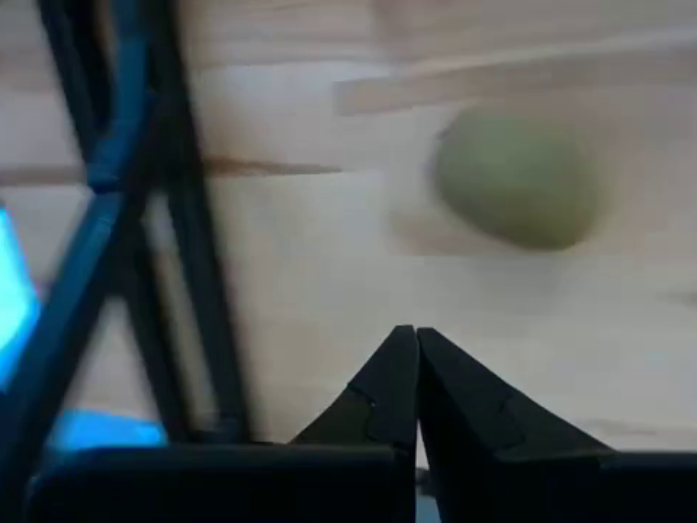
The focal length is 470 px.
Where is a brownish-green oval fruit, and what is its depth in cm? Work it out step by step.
Location: (513, 173)
Edges: (439, 148), (596, 213)
Span in the image = sqrt((596 - 439)^2 + (213 - 148)^2) = 170 px
Actual span: about 7.7 cm
Depth = focal length * actual span / span in the image = 470 * 7.7 / 170 = 21.3 cm
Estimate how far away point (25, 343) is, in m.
0.197
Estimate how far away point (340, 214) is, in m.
0.254
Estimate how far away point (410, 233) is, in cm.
24.4
